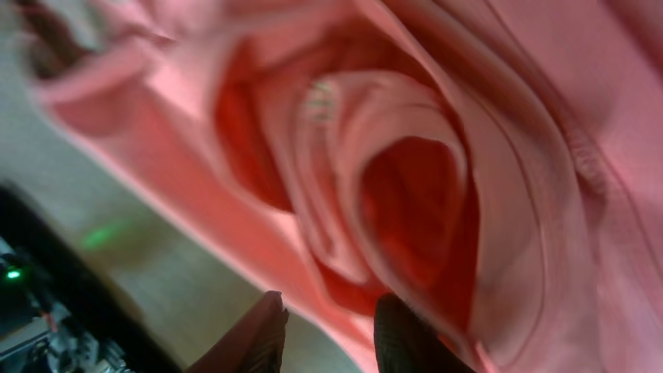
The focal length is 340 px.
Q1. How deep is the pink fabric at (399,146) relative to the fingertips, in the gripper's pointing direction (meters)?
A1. 0.032 meters.

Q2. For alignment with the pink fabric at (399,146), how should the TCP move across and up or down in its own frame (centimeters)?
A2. Right by 2.3 centimeters / up by 3.8 centimeters.

